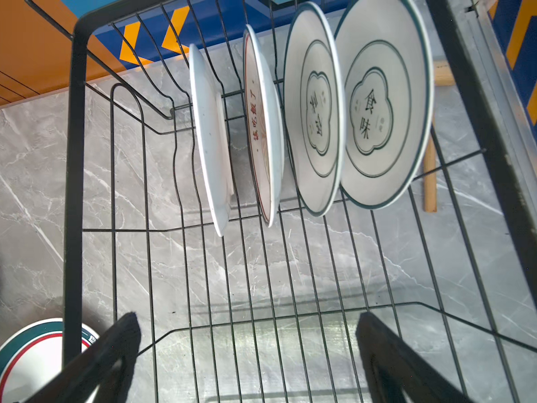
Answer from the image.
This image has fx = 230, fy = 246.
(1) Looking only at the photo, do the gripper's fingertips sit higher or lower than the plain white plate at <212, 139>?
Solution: lower
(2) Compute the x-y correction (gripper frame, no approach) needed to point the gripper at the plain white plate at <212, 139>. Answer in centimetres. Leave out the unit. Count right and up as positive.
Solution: [-2.8, 4.5]
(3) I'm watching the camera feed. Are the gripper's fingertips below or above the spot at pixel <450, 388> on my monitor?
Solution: above
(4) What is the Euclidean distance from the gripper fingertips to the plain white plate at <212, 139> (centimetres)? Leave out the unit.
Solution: 12.3
